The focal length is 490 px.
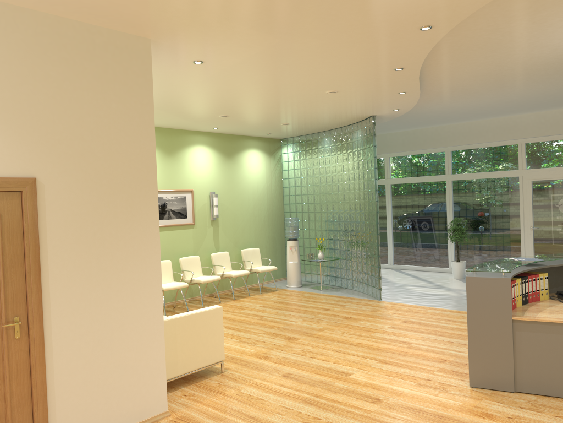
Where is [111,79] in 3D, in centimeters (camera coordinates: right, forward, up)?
(-140, 402, 109)

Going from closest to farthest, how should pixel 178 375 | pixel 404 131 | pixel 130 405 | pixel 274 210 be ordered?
pixel 130 405
pixel 178 375
pixel 274 210
pixel 404 131

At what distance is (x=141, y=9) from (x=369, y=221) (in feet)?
21.0

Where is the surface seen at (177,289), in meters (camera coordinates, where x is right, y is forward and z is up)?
(-1.89, 8.88, -1.43)

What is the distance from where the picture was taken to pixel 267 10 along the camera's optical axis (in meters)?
3.76

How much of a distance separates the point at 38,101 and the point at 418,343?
503 cm

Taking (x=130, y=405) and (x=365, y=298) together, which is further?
(x=365, y=298)

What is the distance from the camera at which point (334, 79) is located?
237 inches

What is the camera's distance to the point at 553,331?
14.4ft

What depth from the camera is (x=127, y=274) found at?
13.4 feet

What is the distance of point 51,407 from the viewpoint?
3.63 meters

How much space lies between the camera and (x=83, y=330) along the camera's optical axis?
381 centimetres

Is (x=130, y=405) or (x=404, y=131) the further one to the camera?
(x=404, y=131)

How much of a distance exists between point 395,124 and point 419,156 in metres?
1.54

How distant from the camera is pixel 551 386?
4.43m

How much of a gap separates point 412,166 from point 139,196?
9278mm

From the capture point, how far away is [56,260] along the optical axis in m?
3.67

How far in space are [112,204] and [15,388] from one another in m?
1.50

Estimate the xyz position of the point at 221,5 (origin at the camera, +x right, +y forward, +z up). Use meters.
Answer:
(-0.44, 3.63, 1.53)

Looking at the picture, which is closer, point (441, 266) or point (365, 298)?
point (365, 298)

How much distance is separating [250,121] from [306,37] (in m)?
4.59

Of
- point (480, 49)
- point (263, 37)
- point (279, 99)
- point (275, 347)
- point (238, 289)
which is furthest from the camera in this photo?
point (238, 289)

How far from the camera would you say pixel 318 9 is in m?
3.79
